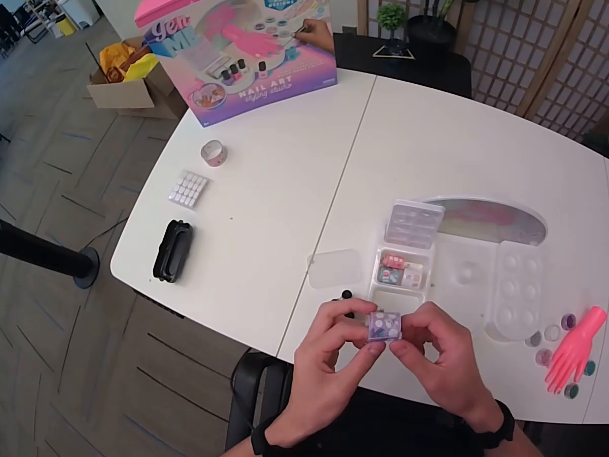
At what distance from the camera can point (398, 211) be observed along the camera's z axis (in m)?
0.404

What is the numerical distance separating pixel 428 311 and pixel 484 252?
247 mm

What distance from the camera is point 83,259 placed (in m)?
1.439

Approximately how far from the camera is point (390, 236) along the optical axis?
452mm

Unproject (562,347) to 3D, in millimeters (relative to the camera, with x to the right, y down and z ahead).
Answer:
(447, 208, 373)

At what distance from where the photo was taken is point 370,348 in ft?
0.896

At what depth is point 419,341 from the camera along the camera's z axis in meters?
0.311

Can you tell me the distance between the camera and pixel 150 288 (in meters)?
0.546

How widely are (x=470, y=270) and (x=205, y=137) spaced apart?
0.574m

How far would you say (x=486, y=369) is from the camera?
0.417 m

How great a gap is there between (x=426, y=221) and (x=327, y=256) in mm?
175

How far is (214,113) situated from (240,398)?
0.563m

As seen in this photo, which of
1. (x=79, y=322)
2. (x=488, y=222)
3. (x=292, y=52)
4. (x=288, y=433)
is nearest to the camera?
(x=288, y=433)

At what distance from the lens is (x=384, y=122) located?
0.576 meters

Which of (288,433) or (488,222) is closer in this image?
(288,433)

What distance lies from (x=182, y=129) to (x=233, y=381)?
539 mm

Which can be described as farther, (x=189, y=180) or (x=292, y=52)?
(x=189, y=180)

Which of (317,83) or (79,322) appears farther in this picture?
(79,322)

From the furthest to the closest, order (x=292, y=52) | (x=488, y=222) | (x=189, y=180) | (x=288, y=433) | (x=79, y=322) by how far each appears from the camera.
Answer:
1. (x=79, y=322)
2. (x=189, y=180)
3. (x=292, y=52)
4. (x=488, y=222)
5. (x=288, y=433)

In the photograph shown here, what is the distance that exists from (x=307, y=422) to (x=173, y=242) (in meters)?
0.416

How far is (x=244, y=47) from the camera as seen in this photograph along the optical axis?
47.8 cm

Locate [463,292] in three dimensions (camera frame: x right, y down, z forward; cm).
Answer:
(24.4, 9.9, 42.8)

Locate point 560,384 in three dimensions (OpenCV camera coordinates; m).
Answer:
(0.447, 0.276, 0.354)
